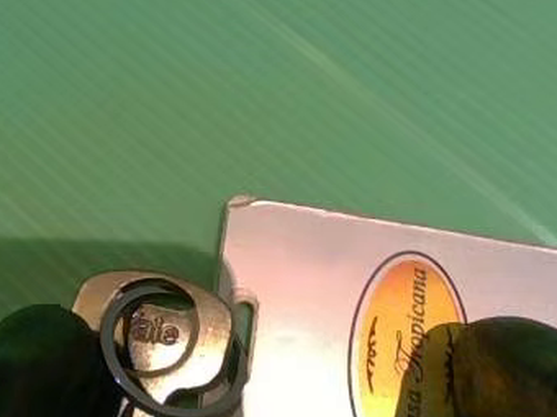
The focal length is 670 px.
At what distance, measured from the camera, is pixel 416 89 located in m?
0.131

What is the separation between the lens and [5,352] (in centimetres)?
7.5

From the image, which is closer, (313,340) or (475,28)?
(313,340)

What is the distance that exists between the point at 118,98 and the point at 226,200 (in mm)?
28

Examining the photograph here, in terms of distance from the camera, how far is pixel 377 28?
137 mm

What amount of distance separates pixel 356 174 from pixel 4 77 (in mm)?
66

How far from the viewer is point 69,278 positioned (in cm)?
10.7

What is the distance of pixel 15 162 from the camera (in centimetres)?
11.4

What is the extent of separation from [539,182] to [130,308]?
0.078 m

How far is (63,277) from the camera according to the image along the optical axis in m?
0.107

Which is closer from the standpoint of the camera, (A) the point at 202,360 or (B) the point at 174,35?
(A) the point at 202,360

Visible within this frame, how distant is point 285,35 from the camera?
0.133 m

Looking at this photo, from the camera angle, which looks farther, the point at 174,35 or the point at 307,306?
the point at 174,35

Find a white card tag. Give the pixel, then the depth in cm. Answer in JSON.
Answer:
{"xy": [318, 360], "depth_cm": 10.4}

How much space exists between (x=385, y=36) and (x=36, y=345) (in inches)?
3.58

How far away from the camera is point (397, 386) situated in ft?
0.342

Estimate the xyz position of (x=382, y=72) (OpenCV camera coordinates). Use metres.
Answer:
(0.020, -0.025, 0.132)

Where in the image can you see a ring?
(163, 344)

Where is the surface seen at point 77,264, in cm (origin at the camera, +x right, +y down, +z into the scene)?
(-3.3, 0.9, 10.8)
